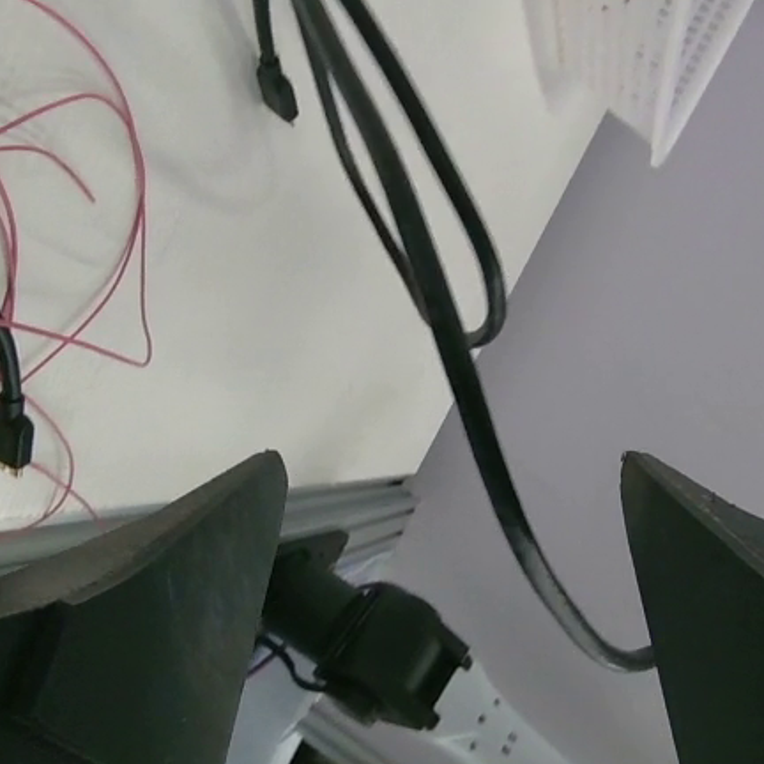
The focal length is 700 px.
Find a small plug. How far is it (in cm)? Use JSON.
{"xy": [278, 92], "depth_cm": 28.0}
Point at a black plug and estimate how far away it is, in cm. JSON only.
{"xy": [6, 430], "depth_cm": 23.6}
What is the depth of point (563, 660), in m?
0.78
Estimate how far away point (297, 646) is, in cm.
50.2
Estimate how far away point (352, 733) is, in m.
0.83
